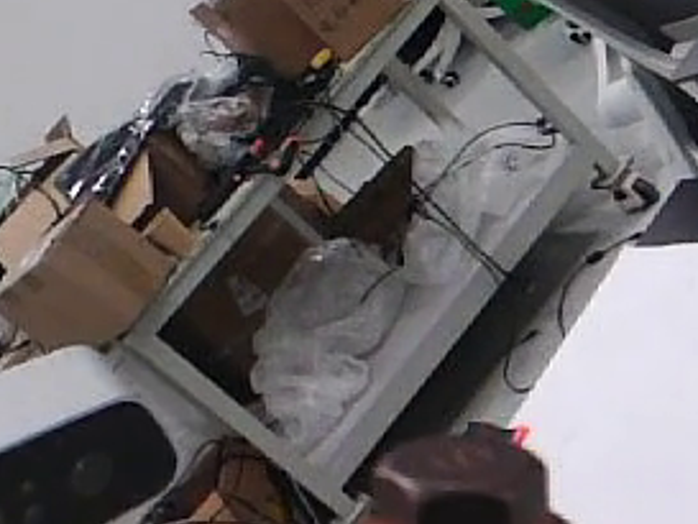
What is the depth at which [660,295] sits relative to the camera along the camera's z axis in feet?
2.535

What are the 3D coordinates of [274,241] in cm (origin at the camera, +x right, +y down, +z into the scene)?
(-16.0, -4.4, 273.5)

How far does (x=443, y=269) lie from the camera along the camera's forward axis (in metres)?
2.664

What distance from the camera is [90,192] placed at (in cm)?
242.7

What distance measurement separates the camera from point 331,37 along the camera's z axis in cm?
239.7

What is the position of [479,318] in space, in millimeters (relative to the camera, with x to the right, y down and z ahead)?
(292, 126, 2792)

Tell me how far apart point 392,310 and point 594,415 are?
6.311ft

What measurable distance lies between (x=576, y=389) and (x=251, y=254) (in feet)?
6.542

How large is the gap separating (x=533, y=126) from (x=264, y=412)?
843mm

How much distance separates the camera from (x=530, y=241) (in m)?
2.585

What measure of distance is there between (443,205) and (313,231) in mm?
298

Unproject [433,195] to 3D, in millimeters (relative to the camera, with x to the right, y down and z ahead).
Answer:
(193, -152, 2853)

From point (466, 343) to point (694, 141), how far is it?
4.358ft

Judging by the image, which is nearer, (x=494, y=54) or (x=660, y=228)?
(x=660, y=228)

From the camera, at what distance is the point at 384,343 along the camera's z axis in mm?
2623

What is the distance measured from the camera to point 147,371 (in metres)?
2.380

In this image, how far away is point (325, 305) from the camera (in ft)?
8.704

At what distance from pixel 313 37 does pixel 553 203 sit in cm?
60.1

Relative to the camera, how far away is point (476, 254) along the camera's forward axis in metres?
2.591
